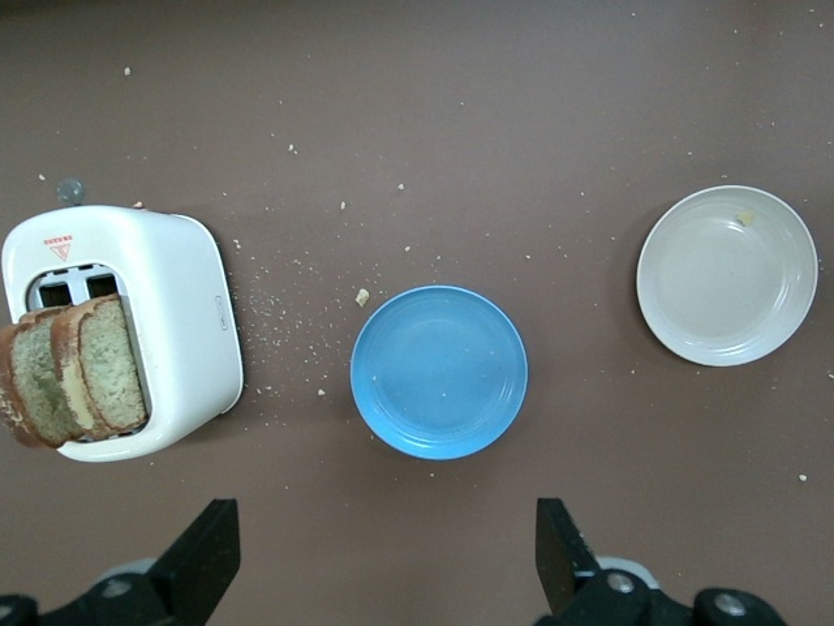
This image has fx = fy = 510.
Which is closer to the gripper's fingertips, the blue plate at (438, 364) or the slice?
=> the slice
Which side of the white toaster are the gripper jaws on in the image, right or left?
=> right
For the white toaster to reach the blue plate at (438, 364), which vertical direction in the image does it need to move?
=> down
